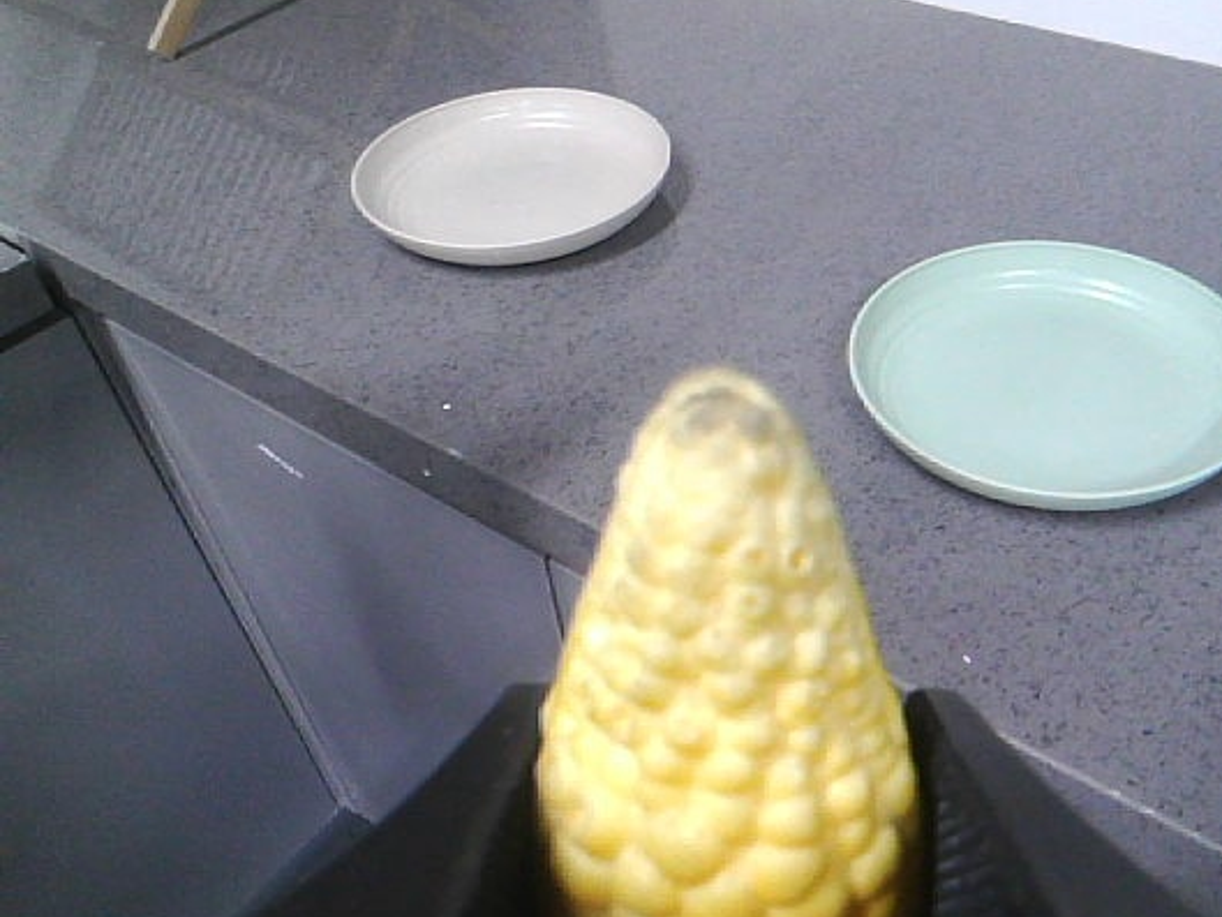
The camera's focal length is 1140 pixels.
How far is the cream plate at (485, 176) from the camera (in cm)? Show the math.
Actual size ≈ 19.6 cm
Endpoints: (352, 176), (664, 176)
Size in pixels = 664 - 352 = 312 px
Depth = focal length × actual size / size in pixels = 1140 × 19.6 / 312 = 71.6 cm
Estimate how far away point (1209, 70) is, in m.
0.822
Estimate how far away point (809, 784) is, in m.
0.094
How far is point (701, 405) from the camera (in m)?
0.093
